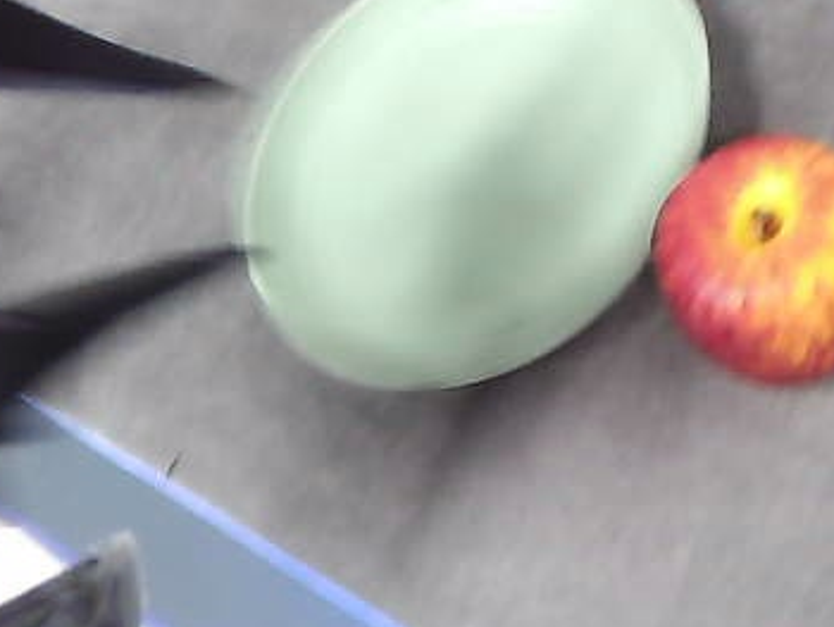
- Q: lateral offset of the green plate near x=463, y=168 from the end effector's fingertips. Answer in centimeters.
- Left: 2.1 cm.
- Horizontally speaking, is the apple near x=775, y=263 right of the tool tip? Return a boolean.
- True
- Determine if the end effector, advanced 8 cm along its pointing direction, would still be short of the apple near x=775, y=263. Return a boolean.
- True
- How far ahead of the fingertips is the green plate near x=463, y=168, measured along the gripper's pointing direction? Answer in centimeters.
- Roughly 33.1 cm.
